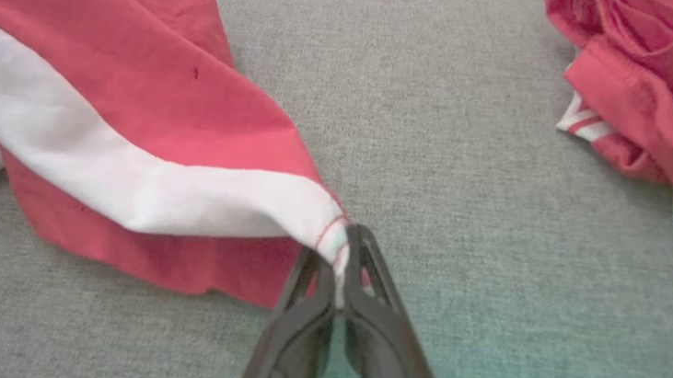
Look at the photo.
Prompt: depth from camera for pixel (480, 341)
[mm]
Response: Approx. 114 mm.

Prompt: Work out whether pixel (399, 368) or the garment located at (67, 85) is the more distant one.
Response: The garment located at (67, 85).

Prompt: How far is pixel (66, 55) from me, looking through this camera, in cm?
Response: Approx. 14.2 cm.

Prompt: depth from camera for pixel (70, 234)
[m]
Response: Approx. 0.128 m.

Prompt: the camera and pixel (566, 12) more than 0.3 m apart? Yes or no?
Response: No.

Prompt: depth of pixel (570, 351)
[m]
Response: Approx. 0.112 m.

